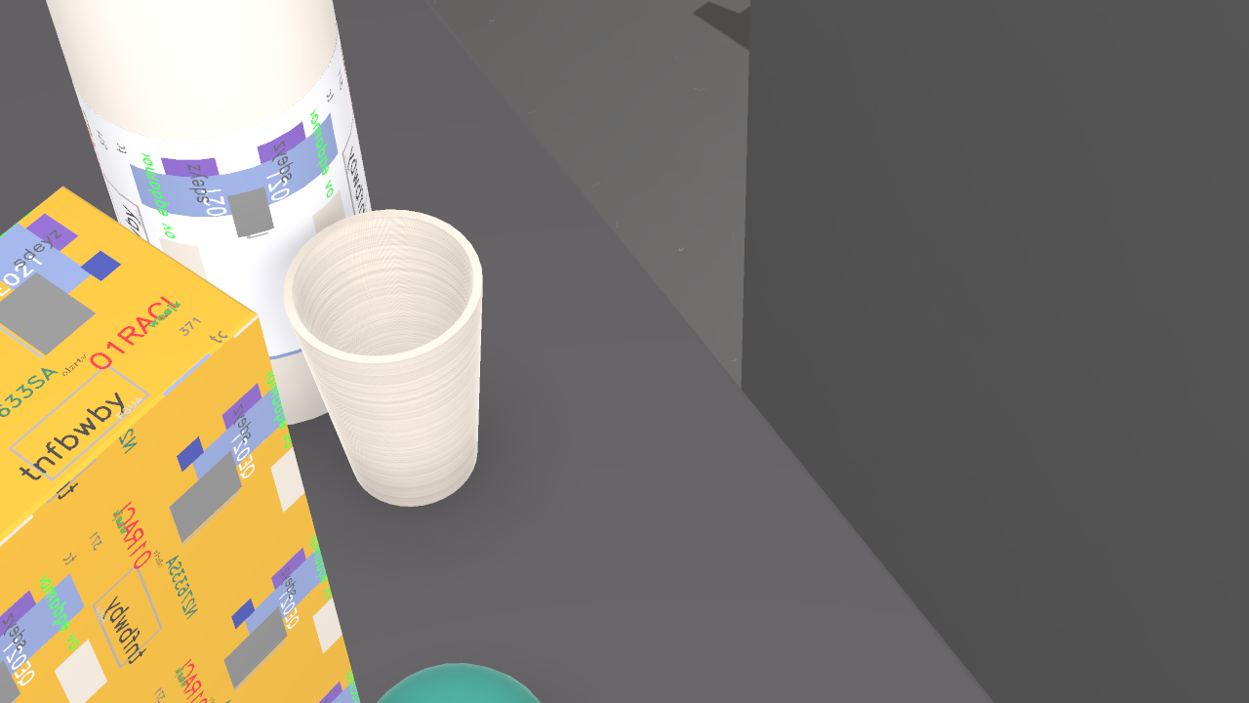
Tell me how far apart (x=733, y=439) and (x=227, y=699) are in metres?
0.310

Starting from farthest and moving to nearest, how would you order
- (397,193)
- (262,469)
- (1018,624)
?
(1018,624) > (397,193) > (262,469)

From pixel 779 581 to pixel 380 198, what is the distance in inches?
9.46

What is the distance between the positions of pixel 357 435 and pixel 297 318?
0.055 m

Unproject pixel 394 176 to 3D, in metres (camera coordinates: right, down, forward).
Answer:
(-0.094, -0.072, 0.869)

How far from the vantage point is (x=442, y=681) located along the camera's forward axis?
65.3 cm

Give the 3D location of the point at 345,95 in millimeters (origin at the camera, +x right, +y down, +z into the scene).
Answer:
(-94, -86, 714)

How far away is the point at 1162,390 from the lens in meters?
1.188

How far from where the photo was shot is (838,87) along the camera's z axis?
4.527 ft

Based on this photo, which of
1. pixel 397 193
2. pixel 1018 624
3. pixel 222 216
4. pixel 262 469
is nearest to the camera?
pixel 262 469

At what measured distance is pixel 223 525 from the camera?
0.468 m

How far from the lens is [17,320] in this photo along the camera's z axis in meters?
0.438

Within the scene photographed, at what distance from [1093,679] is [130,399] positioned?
110.8 centimetres

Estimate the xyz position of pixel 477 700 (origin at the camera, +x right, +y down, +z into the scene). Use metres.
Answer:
(-0.045, 0.106, 0.646)

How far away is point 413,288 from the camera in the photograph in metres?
0.748

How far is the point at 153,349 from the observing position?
432 mm

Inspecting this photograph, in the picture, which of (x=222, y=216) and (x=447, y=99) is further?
(x=447, y=99)

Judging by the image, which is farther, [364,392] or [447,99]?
[447,99]

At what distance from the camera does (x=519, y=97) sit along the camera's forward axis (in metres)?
2.076

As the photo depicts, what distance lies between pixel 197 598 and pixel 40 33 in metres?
0.518

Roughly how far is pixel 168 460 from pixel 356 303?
0.312 m

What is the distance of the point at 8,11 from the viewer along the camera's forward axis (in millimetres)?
936
